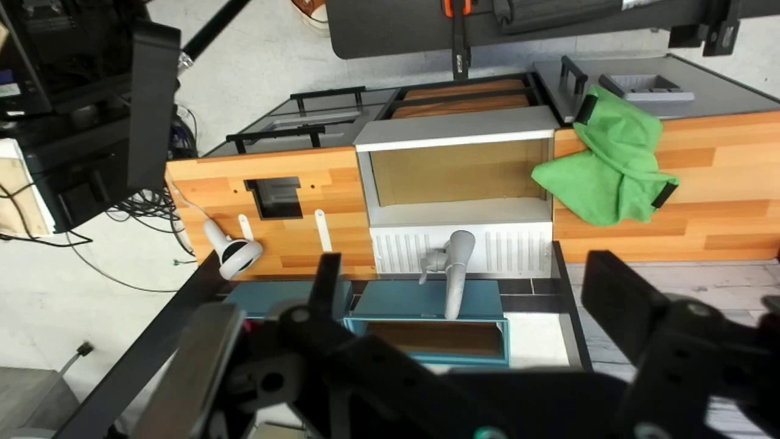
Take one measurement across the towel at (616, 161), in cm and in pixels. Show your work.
Actual span ≈ 18.7 cm
Edge pixels: (578, 216), (649, 115)
Span in the image = √((649 − 578)² + (216 − 115)²) = 123 px
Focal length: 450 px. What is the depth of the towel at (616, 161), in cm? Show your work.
Distance = focal length × actual span / span in the image = 450 × 18.7 / 123 = 68.4 cm
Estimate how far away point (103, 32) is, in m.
1.271
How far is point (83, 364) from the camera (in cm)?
231.9
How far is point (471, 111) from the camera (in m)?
0.977
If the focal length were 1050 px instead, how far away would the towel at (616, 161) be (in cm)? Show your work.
Distance = focal length × actual span / span in the image = 1050 × 18.7 / 123 = 159.6 cm
